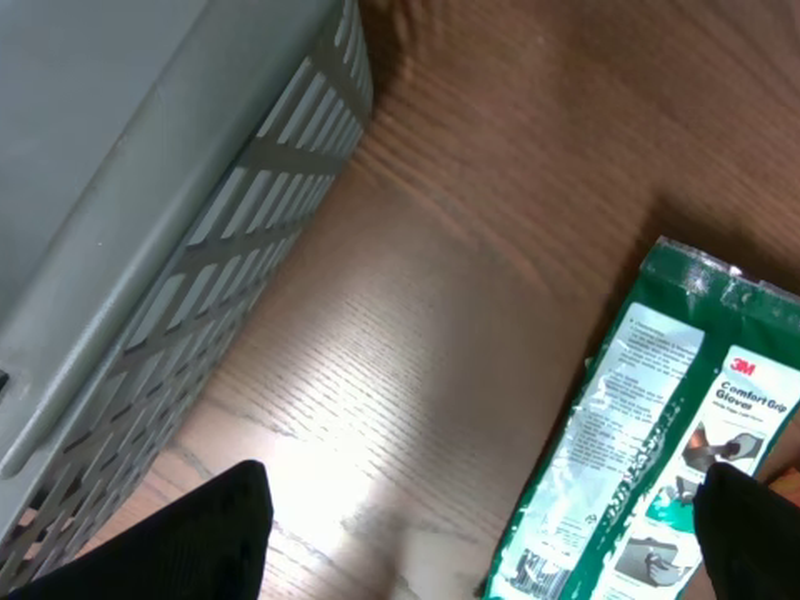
Distance from the claw tips to the grey slatted basket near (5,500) is estimated at 6.2 inches.
Measured from the fingertips, the green package is 11.5 inches away.
